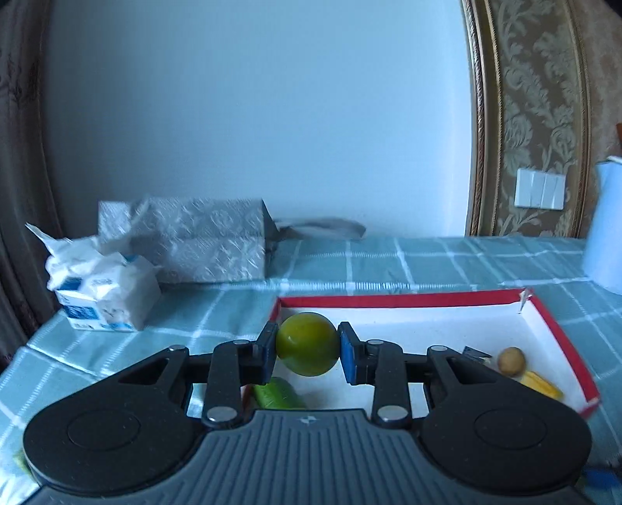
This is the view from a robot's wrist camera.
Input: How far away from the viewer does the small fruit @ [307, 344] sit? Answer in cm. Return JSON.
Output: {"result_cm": 12.6}
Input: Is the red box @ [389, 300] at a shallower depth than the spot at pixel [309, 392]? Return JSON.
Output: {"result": false}
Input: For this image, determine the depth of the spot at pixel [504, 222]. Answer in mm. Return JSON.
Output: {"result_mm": 576}
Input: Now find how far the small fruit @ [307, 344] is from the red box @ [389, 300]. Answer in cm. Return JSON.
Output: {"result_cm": 21.4}
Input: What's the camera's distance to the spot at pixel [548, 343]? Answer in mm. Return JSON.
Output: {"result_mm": 231}
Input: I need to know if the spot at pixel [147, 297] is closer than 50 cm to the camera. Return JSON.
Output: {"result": true}
